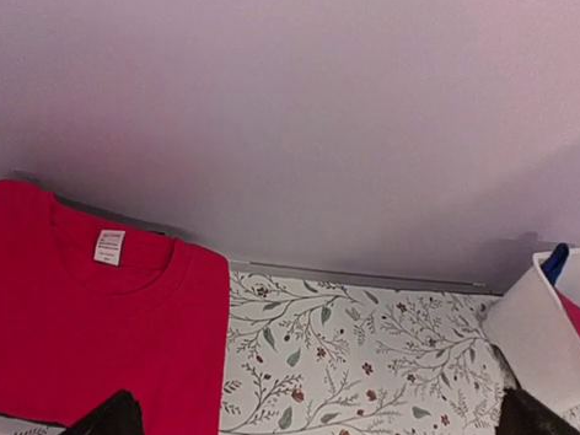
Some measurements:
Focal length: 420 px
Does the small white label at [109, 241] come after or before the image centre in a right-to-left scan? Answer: after
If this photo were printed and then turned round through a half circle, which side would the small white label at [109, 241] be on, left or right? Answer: right
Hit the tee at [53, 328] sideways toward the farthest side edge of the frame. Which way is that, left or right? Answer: right
